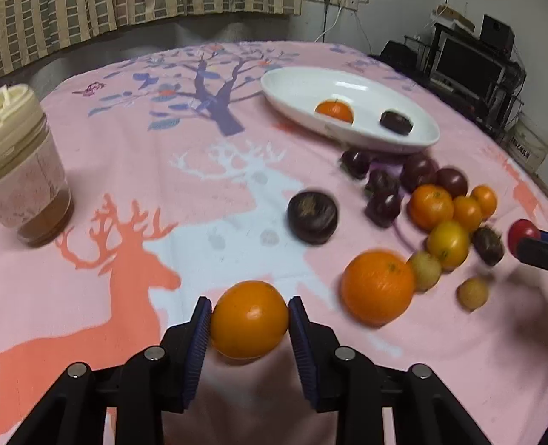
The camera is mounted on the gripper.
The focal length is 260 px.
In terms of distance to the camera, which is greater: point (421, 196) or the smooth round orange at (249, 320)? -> point (421, 196)
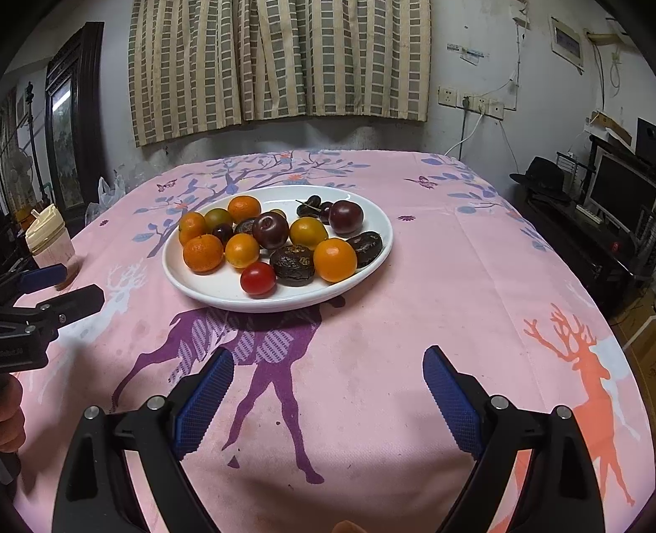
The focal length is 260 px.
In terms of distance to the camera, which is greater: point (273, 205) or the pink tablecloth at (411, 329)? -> point (273, 205)
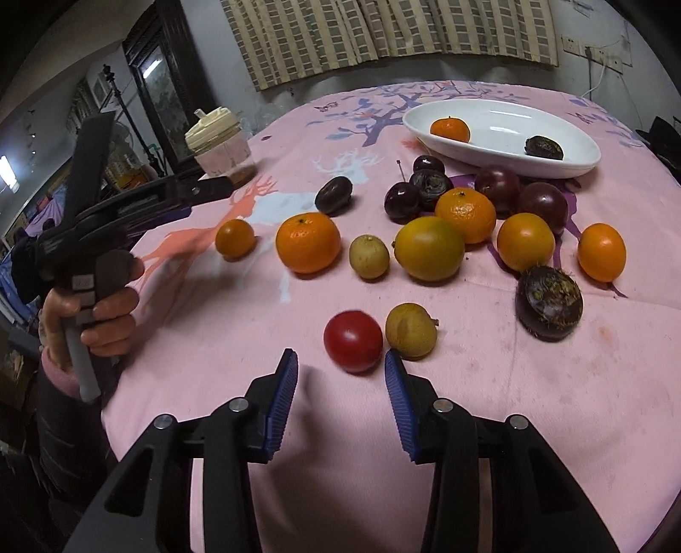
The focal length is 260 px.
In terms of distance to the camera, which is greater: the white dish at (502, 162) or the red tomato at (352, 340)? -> white dish
